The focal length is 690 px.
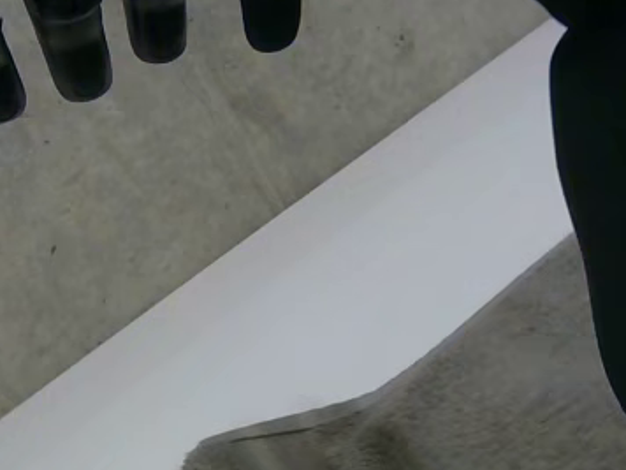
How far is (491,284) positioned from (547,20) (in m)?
0.584

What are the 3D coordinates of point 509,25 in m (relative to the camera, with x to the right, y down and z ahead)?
(0.224, -0.237, 0.824)

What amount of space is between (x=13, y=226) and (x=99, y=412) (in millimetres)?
218

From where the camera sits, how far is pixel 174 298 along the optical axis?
25.97 inches

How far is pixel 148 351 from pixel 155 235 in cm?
15.1

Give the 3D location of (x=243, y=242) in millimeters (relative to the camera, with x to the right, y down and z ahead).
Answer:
(-71, 8, 706)

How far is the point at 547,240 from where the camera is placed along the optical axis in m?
0.373

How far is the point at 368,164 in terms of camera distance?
70.2 cm

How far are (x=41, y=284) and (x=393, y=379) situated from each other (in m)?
0.428

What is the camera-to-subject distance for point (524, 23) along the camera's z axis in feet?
2.731

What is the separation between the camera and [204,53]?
68.4 centimetres

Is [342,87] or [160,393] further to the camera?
[342,87]

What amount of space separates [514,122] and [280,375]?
31.0cm

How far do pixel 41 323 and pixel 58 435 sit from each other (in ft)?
0.546

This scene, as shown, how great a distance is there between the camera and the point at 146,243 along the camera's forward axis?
2.214ft

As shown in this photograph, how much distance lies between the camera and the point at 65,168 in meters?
0.638

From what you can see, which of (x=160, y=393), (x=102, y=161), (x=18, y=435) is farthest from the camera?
(x=102, y=161)

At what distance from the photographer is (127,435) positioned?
43.6cm

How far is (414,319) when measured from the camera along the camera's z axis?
372mm

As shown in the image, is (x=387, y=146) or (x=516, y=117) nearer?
(x=516, y=117)

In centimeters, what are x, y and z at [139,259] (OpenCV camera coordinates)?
(-16.9, 2.5, 67.3)

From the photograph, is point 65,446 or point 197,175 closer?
point 65,446

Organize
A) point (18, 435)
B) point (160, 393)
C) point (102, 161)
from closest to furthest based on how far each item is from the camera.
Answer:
point (160, 393)
point (18, 435)
point (102, 161)
